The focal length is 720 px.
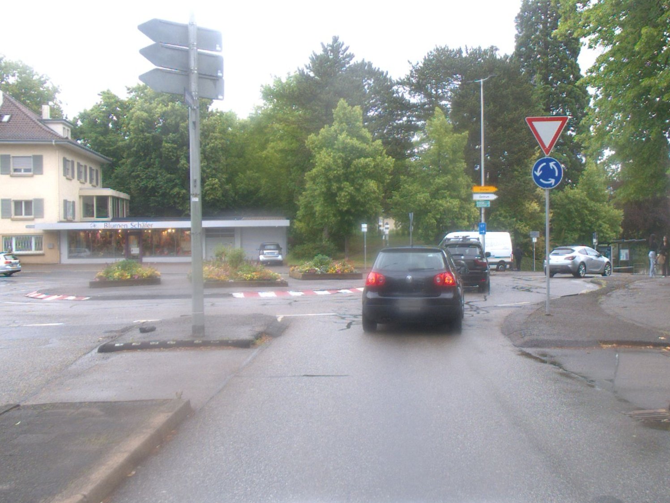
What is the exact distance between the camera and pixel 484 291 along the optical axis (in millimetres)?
22404

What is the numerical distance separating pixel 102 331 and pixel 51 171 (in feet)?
154

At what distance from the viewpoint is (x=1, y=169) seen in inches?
2210

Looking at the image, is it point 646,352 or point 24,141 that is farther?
point 24,141

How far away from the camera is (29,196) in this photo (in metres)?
56.3

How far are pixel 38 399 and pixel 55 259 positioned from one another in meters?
52.4

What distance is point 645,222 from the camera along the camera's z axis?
64705 millimetres

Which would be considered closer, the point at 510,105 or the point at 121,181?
the point at 510,105

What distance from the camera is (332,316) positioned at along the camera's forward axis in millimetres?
15117

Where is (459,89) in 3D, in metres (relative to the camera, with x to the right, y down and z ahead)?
(10.15, -12.52, 58.18)

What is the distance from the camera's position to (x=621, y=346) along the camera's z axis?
414 inches

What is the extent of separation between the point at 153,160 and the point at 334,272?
45.8 metres

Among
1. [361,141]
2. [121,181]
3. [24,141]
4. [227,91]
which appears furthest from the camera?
[121,181]

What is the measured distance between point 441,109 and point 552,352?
167 ft

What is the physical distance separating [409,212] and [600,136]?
3036 cm

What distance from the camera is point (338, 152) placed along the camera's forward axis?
4795 cm

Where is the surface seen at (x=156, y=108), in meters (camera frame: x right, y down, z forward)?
(-17.26, -13.18, 70.89)

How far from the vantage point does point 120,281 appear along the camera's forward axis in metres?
27.2

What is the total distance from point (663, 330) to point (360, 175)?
3777cm

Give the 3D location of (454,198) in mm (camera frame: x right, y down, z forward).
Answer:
(8452, -3575, 50596)

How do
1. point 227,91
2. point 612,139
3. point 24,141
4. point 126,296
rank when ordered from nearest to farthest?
point 227,91, point 612,139, point 126,296, point 24,141

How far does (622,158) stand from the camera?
21.6m

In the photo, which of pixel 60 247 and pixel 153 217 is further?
pixel 153 217
